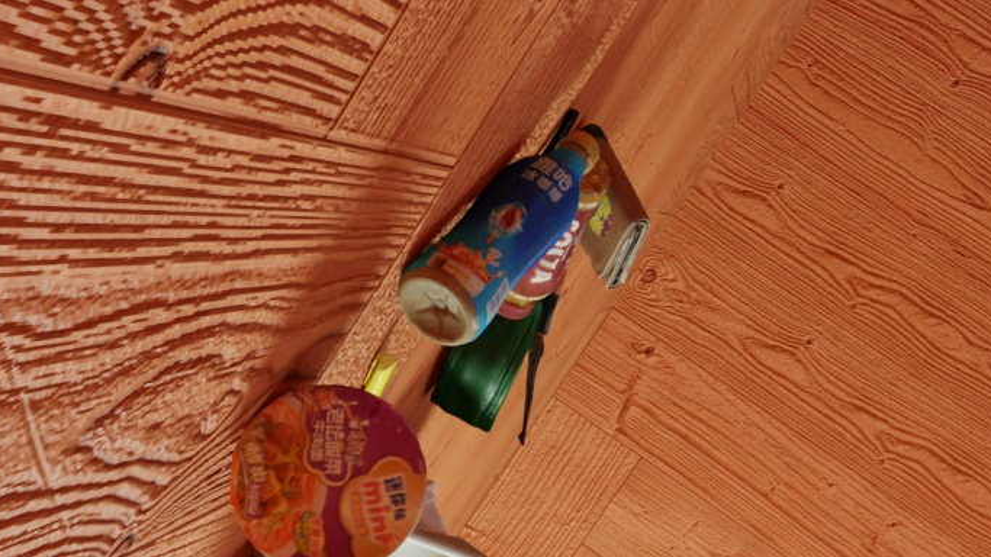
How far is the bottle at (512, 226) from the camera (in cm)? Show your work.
Endpoints: (598, 143), (416, 329)
Real size ≈ 18.2 cm
Apparent size = √((598 - 416)² + (329 - 143)²) = 260 px
Focal length ≈ 1330 px
Depth = focal length × real size / apparent size = 1330 × 18.2 / 260 = 93.1 cm
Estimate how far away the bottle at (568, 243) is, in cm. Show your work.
Endpoints: (606, 166), (507, 318)
Real size ≈ 15.5 cm
Apparent size = √((606 - 507)² + (318 - 166)²) = 181 px
Depth = focal length × real size / apparent size = 1330 × 15.5 / 181 = 113.9 cm
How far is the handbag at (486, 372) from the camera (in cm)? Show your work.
Endpoints: (432, 401), (554, 297)
Real size ≈ 15.4 cm
Apparent size = √((554 - 432)² + (401 - 297)²) = 160 px
Depth = focal length × real size / apparent size = 1330 × 15.4 / 160 = 128.0 cm
